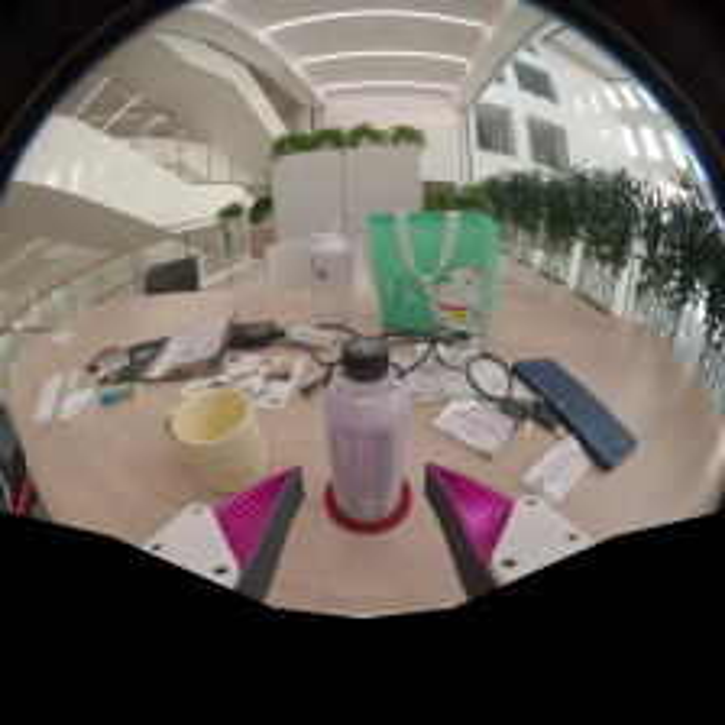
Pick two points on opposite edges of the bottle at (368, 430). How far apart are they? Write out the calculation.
Physical size: about 5.3 cm
Endpoints: (328, 430), (406, 430)
Size in the image = 406 - 328 = 78 px
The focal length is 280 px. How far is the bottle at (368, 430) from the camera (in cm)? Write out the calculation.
Depth = focal length * physical size / size in the image = 280 * 5.3 / 78 = 19.0 cm
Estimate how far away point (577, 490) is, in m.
0.233
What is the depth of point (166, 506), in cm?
22.8
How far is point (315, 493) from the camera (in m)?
0.271
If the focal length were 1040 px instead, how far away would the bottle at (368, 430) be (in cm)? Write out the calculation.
Depth = focal length * physical size / size in the image = 1040 * 5.3 / 78 = 70.7 cm
